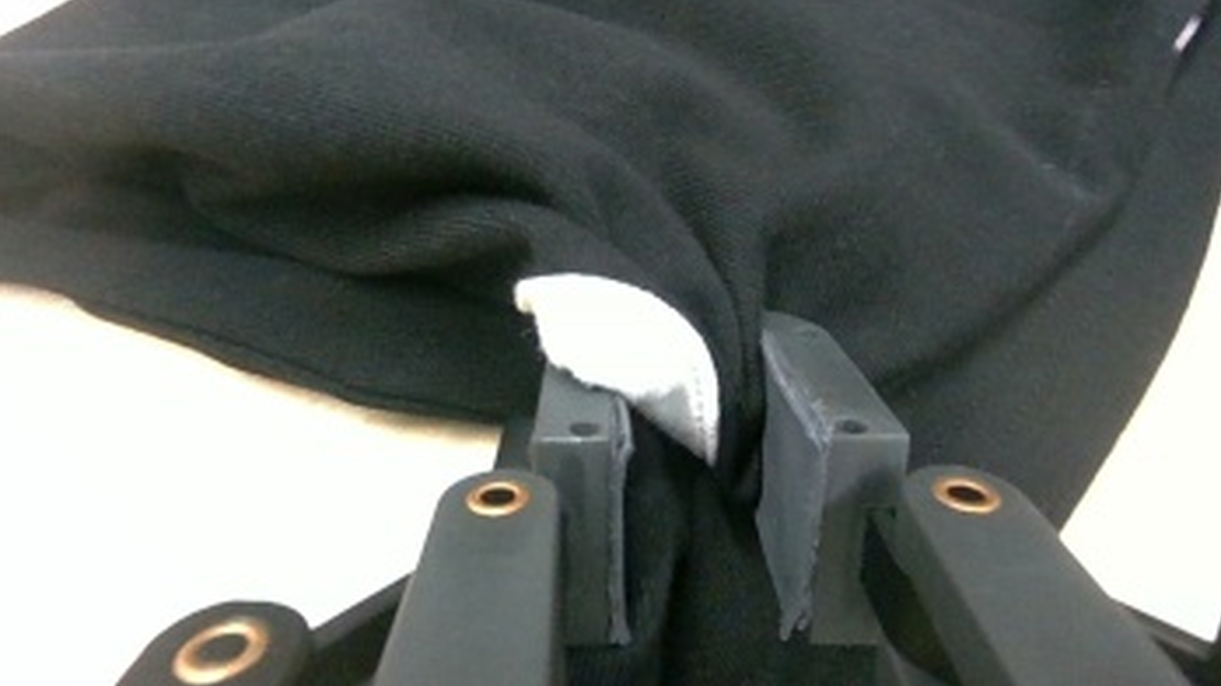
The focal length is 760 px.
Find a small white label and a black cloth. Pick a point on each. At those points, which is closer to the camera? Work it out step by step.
Small white label: at (624, 358), depth ≈ 9.4 cm
Black cloth: at (617, 127), depth ≈ 14.1 cm
Compare the depths: 9.4 < 14.1
Answer: small white label
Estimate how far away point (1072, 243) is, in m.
0.153
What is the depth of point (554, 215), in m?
0.112
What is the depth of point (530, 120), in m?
0.120
